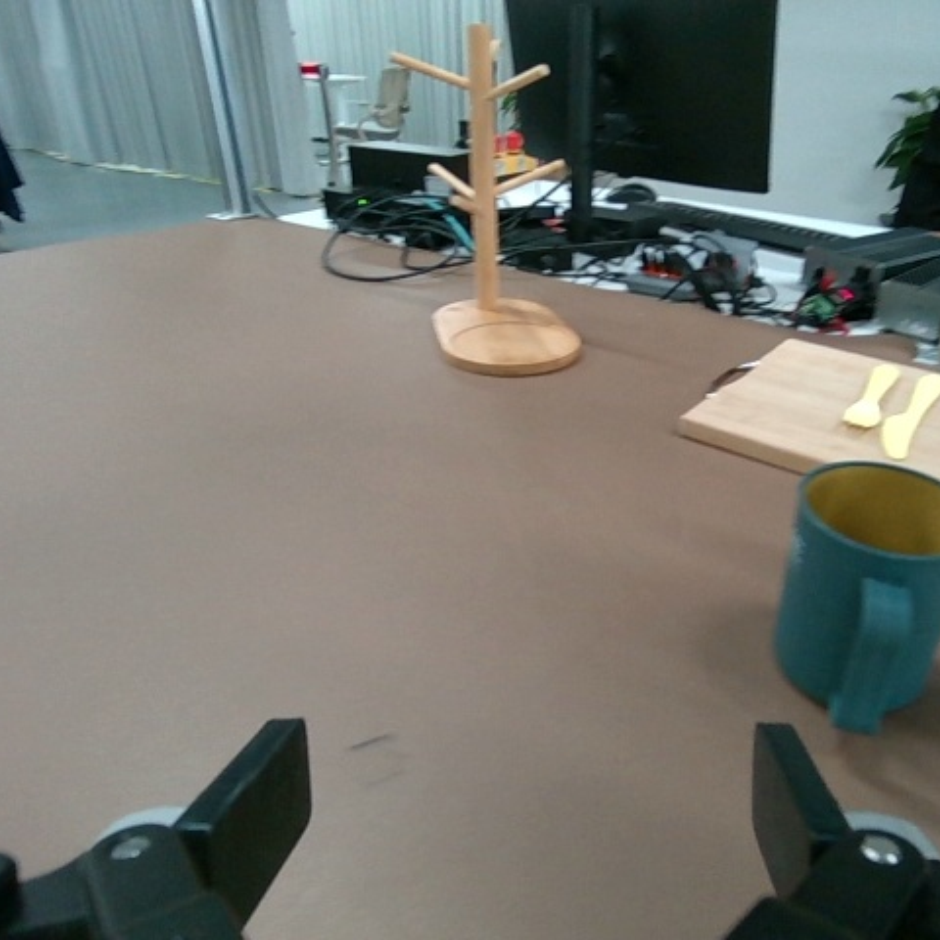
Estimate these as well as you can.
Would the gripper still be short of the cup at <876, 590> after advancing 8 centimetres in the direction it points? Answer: yes
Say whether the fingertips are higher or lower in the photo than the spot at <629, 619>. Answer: lower
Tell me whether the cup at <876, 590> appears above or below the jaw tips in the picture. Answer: above
